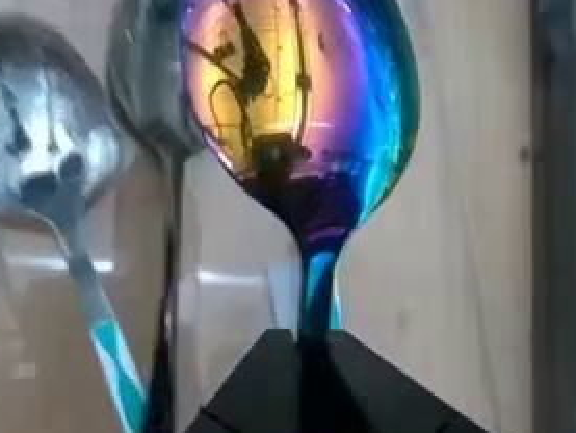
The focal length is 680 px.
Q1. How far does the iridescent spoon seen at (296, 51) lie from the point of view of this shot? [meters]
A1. I'd estimate 0.091 meters.

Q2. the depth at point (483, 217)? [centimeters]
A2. I'd say 20.9 centimeters.

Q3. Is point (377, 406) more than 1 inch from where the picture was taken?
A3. Yep.

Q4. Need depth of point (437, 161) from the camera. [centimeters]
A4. 20.7 centimeters or so.

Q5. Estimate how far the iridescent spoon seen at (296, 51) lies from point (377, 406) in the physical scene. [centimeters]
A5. I get 4.7 centimeters.

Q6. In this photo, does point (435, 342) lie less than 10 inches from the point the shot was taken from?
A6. Yep.

